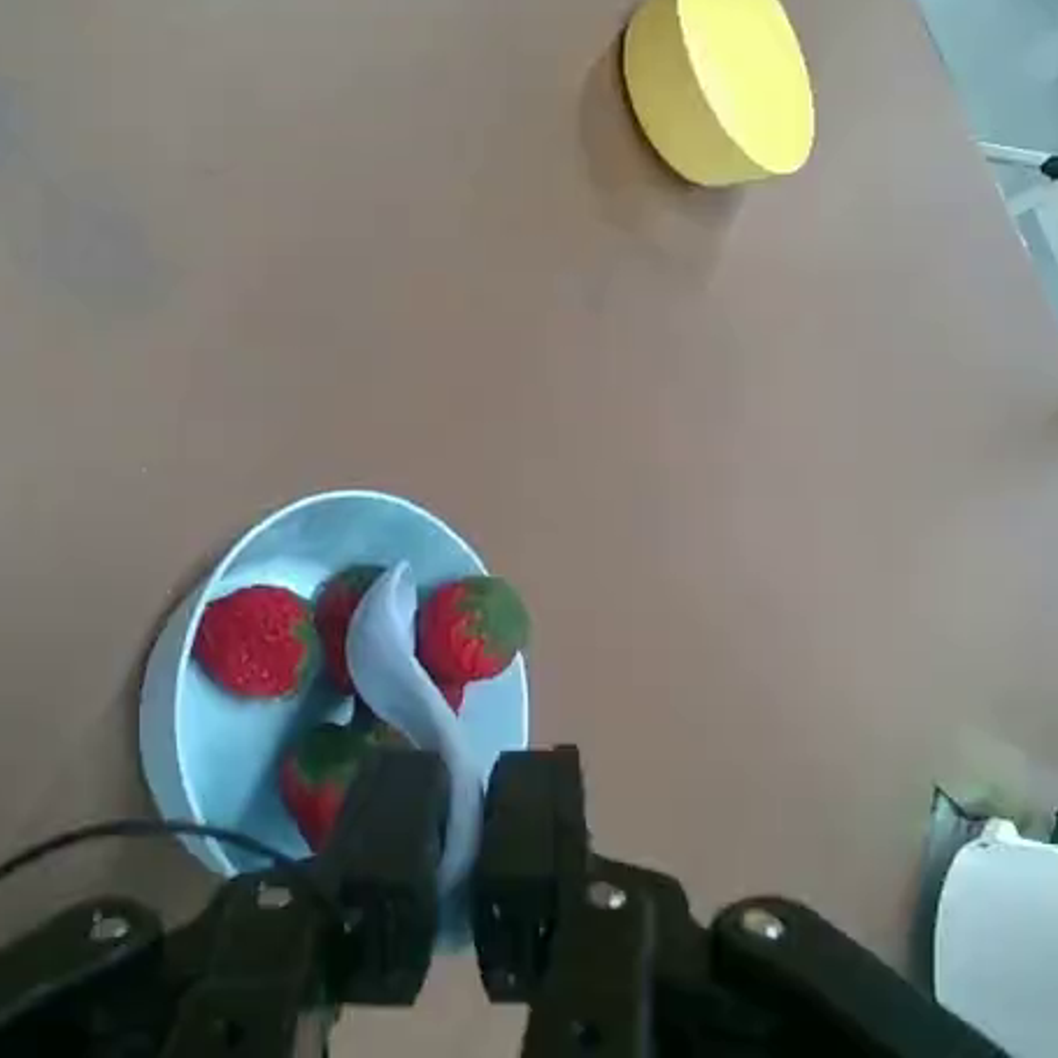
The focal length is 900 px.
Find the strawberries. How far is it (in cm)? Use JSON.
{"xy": [254, 640], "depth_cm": 24.5}
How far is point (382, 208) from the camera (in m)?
0.334
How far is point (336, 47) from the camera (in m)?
0.328
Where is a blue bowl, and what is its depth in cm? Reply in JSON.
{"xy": [168, 731], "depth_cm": 21.9}
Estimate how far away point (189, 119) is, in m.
0.284
